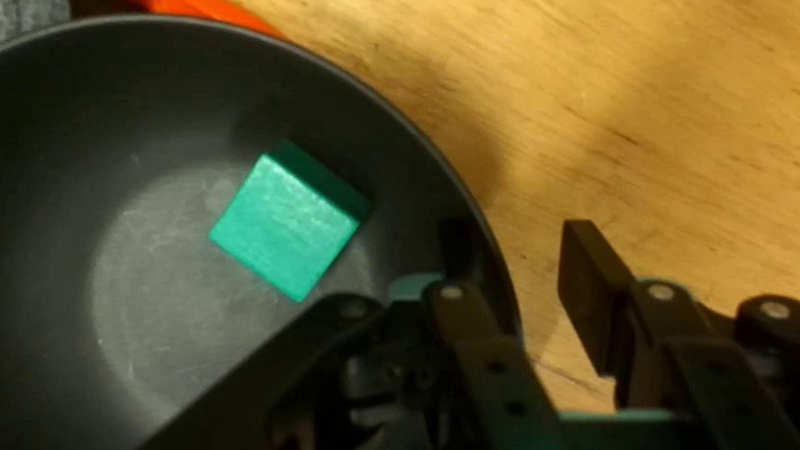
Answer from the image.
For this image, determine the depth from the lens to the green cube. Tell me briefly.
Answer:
The green cube sits about 19.7 cm away.
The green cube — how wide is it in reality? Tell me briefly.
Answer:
Approximately 3.4 cm.
